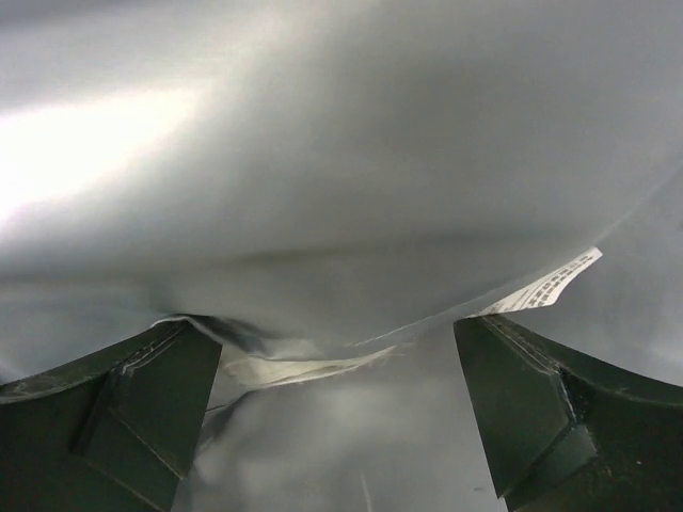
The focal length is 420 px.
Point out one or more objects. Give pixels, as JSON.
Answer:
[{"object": "pillowcase", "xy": [320, 161]}]

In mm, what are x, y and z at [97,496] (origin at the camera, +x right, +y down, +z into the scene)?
(-44, 44, 76)

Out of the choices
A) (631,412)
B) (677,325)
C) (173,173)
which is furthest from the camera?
(677,325)

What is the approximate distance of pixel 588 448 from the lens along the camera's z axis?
0.072 meters

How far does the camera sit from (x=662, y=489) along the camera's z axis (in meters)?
0.059

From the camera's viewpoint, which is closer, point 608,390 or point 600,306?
point 608,390

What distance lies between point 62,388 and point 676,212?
0.194 meters

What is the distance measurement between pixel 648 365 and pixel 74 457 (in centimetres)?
18.4

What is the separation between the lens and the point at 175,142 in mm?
105

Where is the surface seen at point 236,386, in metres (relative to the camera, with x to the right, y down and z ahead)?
(-0.038, 0.049, 0.155)

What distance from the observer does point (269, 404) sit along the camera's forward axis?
0.164m

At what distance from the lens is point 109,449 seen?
0.079 meters

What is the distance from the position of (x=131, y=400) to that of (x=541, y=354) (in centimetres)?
8.9

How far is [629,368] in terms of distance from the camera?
6.42 inches

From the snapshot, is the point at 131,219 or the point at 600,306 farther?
the point at 600,306

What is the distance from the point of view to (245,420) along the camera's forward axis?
162mm

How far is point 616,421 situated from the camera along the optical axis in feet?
0.212
